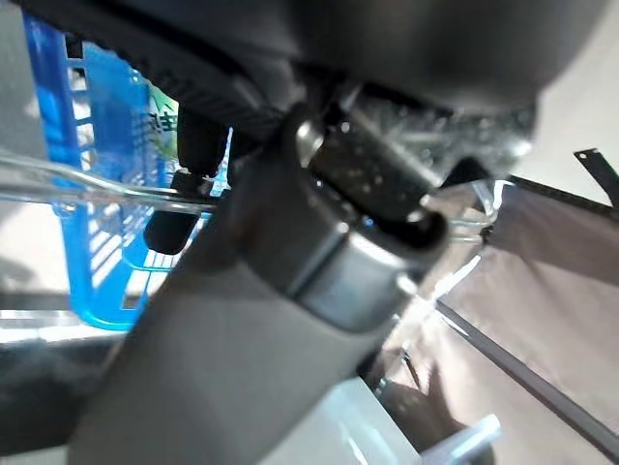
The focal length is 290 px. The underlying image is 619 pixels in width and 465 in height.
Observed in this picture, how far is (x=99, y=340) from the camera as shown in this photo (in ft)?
1.566

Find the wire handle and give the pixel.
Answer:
(88, 189)
